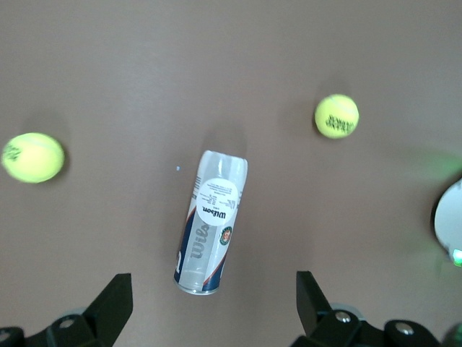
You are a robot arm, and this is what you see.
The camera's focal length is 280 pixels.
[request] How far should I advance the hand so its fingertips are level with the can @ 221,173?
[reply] 246mm
